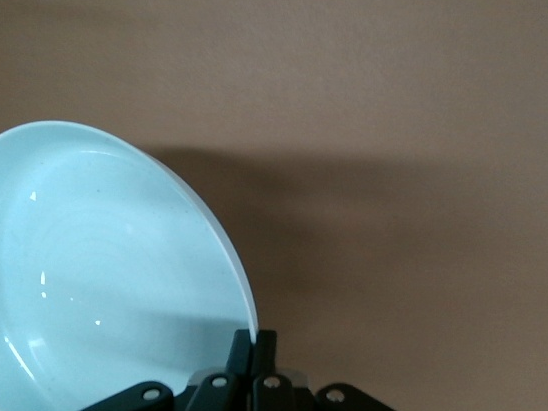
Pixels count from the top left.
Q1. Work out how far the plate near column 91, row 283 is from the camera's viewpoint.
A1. Around 18.9 cm.

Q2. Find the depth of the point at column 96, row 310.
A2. Around 19.1 cm.

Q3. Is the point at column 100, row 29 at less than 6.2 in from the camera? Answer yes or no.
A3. No.

